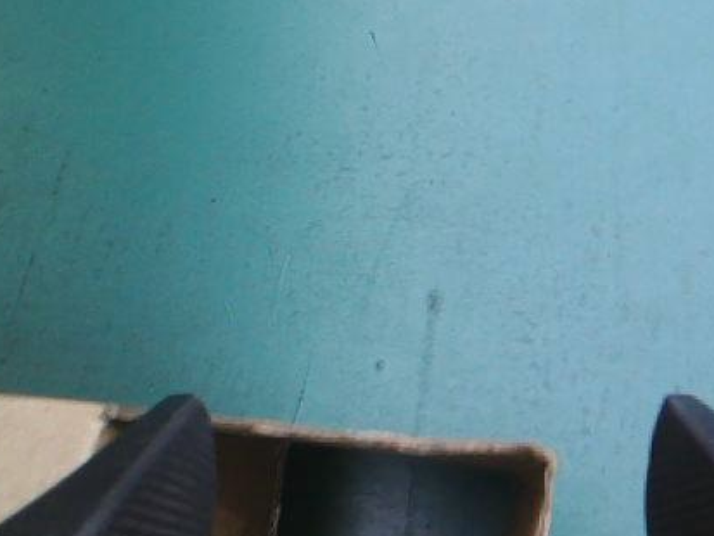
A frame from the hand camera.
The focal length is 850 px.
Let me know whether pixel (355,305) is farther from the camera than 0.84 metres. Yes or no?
no
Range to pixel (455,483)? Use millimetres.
roughly 366 millimetres
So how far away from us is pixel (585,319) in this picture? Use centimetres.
roughly 37.9 centimetres
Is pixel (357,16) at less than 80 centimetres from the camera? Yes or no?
yes
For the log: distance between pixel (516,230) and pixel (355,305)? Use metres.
roughly 0.083 metres
